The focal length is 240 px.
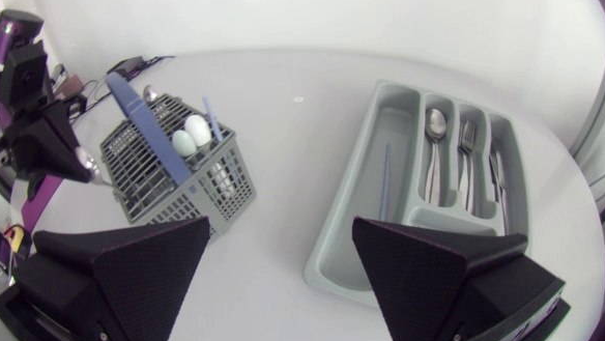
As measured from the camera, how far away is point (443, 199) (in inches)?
11.06

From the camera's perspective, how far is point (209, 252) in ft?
0.925

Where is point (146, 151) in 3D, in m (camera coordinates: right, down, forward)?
(-0.192, -0.022, 0.245)

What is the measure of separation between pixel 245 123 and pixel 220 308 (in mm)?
332

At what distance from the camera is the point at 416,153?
0.285m

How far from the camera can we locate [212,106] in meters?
0.503

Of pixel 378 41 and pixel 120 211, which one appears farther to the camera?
pixel 378 41

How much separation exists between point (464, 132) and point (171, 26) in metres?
1.030

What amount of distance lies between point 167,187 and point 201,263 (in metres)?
0.128

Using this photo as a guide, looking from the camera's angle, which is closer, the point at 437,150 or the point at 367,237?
the point at 367,237

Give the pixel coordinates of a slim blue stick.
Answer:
(210,116)

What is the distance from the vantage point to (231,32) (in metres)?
0.683

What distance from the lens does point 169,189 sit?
0.198 meters

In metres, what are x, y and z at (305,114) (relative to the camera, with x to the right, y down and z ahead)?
(0.006, -0.107, 0.443)

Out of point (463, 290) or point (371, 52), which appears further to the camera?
point (371, 52)

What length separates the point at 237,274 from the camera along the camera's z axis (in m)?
0.262

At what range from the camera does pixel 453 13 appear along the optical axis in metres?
0.411

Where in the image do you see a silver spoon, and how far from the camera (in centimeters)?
(435, 128), 35.6 centimeters

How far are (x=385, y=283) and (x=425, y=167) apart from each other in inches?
11.93
